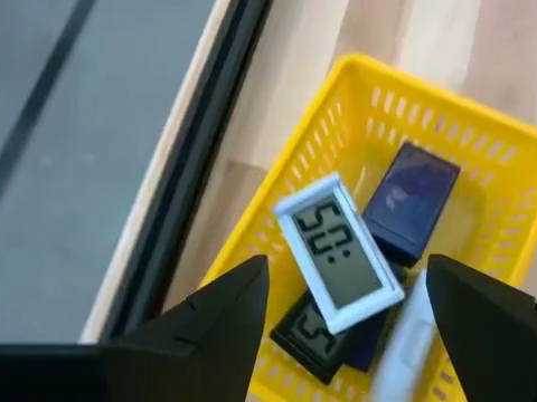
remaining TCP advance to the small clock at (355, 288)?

approximately 0.031 m

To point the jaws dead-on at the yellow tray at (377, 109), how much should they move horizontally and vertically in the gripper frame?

right 0.021 m, up 0.037 m

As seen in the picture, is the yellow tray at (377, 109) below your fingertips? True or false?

false

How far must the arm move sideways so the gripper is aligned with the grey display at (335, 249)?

left 0.003 m

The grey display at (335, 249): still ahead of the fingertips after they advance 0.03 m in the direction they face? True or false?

true

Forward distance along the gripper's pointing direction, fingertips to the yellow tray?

approximately 0.099 m

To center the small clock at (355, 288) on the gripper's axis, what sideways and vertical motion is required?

right 0.005 m, down 0.027 m

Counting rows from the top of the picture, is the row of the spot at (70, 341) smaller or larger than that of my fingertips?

larger

